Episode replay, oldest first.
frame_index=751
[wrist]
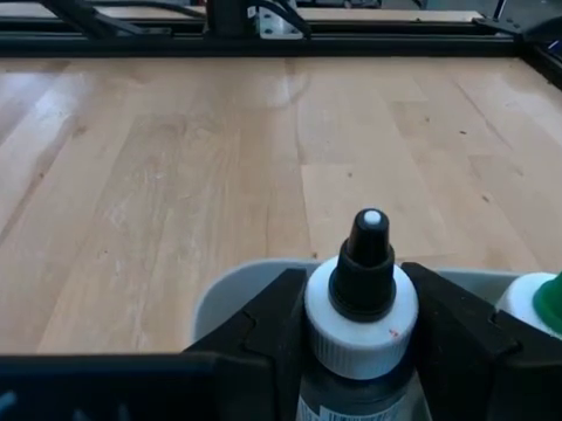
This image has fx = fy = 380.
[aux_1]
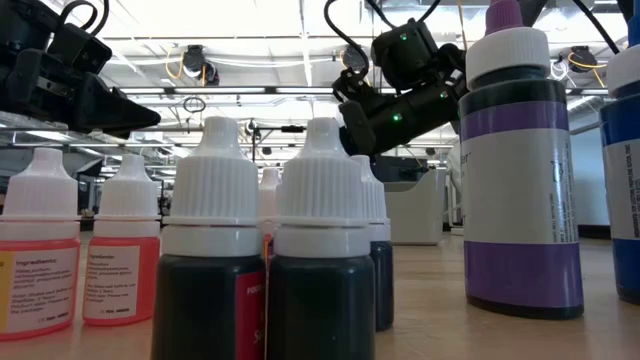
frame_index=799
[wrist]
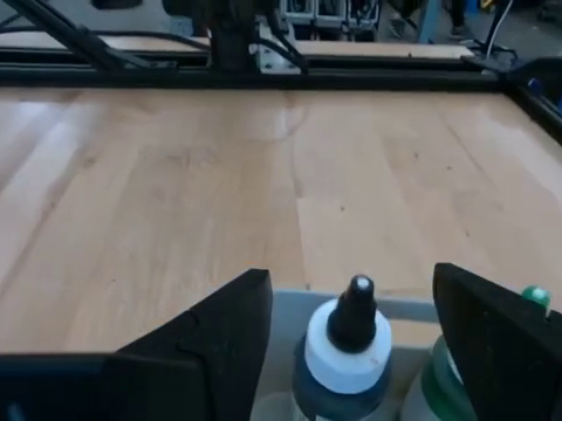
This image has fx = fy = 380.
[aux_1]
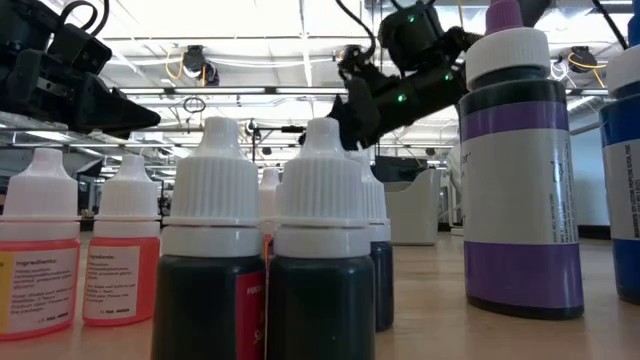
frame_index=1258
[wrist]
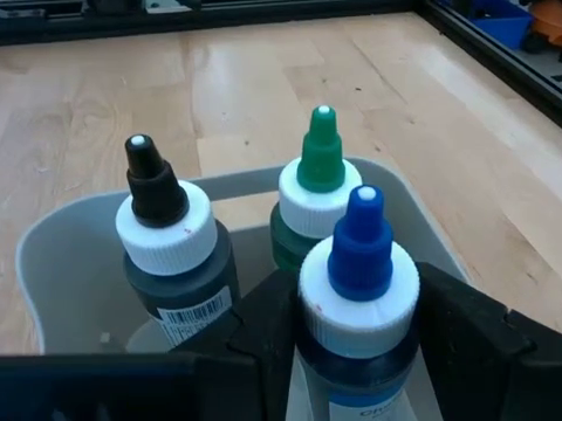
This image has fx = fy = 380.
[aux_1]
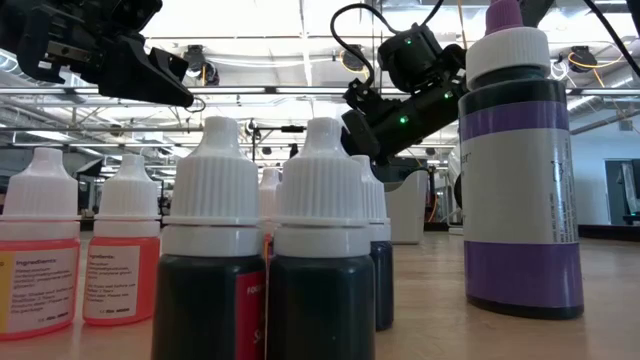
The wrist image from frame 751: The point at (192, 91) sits 382 mm from the camera.
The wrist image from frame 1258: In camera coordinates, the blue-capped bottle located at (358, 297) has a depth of 81 mm.
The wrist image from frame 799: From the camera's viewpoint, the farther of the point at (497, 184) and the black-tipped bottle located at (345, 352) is the point at (497, 184).
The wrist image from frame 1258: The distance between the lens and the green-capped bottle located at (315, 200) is 112 mm.
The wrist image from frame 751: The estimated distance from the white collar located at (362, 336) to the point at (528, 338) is 28 mm.
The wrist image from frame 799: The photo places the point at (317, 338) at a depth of 126 mm.
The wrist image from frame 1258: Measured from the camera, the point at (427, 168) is 270 mm away.
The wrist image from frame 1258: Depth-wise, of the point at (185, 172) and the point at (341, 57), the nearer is the point at (185, 172).
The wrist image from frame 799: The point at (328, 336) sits 126 mm from the camera.
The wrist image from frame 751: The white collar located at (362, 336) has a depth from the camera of 69 mm.
